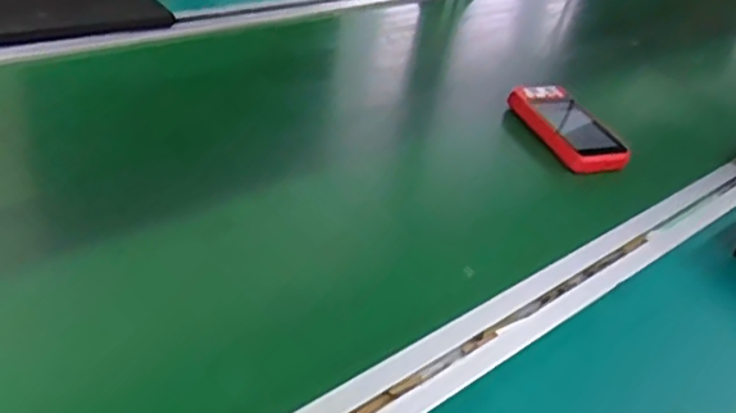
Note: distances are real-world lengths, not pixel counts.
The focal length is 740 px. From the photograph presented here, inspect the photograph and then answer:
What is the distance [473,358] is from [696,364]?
193mm

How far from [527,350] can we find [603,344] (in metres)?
0.076

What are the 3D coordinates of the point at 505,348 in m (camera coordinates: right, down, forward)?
(0.087, 0.090, 0.467)

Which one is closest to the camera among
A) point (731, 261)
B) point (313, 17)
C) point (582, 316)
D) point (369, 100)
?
point (582, 316)

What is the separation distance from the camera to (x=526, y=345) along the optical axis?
47.4cm

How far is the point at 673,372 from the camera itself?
535 millimetres

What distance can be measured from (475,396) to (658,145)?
2.158 ft

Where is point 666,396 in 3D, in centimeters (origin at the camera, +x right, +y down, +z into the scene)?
(21.7, 13.8, 53.5)

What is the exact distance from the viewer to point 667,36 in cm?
116.4

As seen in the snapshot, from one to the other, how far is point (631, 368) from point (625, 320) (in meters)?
0.035

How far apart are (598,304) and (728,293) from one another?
0.387 feet

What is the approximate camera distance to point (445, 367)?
1.447 feet

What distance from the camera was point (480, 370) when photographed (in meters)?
0.450

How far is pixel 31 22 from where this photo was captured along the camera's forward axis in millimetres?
637

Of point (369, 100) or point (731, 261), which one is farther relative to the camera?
point (369, 100)

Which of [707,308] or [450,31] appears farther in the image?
[450,31]

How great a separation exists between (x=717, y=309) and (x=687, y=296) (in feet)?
0.075

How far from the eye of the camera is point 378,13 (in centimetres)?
93.8

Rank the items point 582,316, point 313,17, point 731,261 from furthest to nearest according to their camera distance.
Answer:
point 313,17 → point 731,261 → point 582,316

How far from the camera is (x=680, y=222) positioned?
620 millimetres

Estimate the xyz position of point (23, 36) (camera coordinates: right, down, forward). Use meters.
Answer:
(-0.292, -0.144, 0.625)

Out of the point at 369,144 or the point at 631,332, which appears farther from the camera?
the point at 369,144

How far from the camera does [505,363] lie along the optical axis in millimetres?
464
